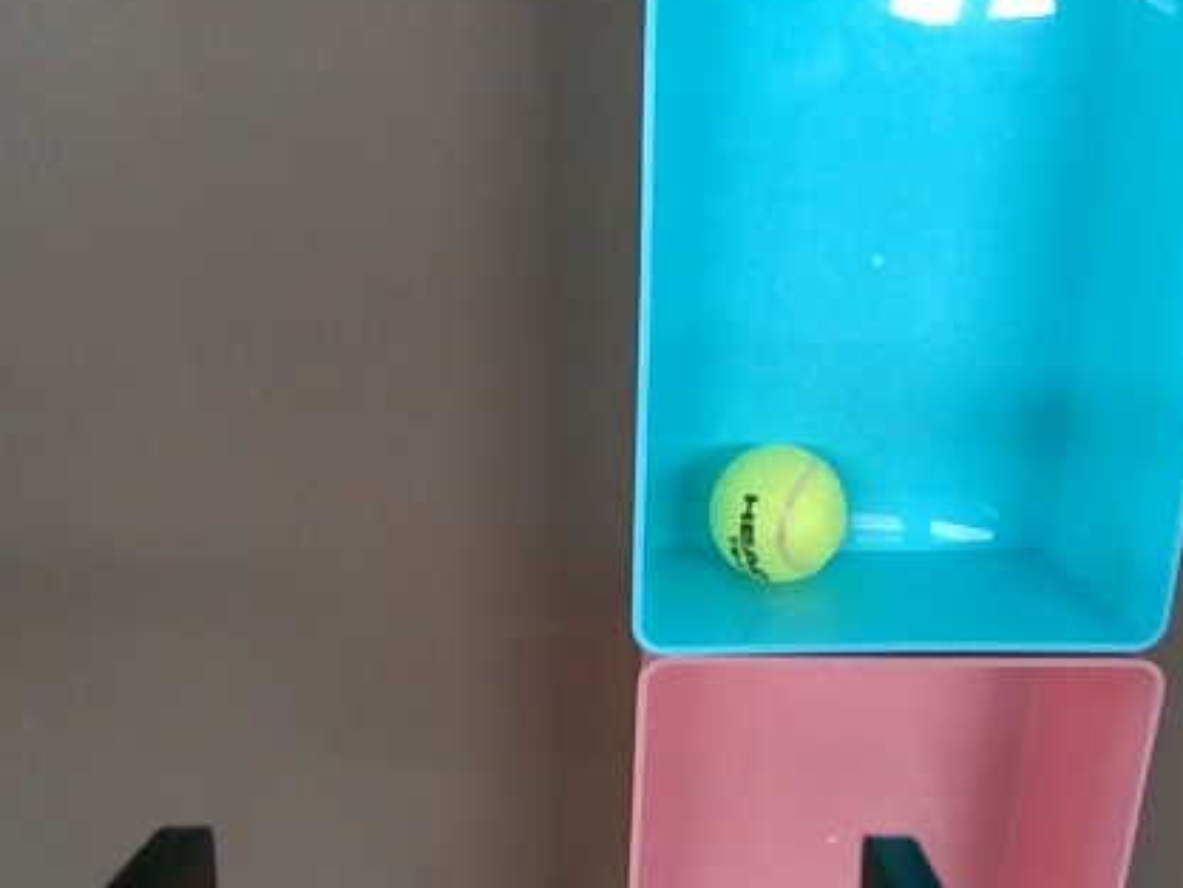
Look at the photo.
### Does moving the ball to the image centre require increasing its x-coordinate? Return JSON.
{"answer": "no"}

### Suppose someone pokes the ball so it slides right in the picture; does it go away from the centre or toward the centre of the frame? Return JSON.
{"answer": "away from the centre"}

